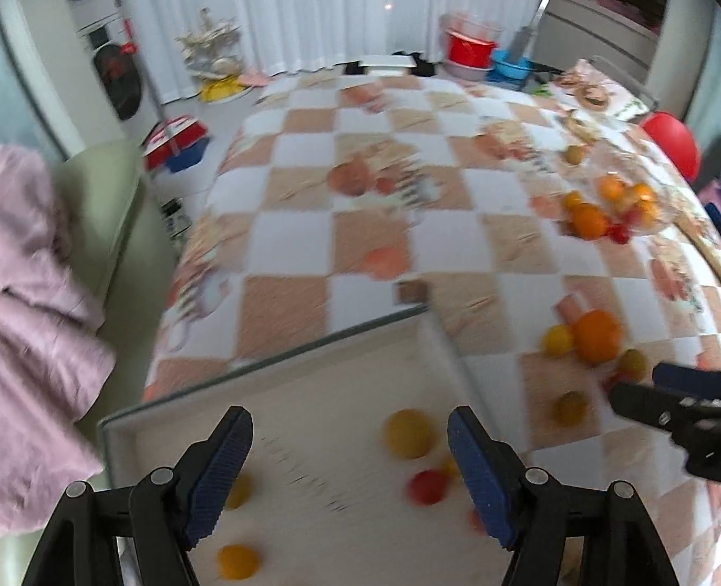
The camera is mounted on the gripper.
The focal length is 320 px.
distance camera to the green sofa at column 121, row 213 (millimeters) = 503
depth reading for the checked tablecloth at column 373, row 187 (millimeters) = 284
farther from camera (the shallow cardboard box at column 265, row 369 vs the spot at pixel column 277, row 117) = spot at pixel column 277, row 117
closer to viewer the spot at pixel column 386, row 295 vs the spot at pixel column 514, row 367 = spot at pixel column 514, row 367
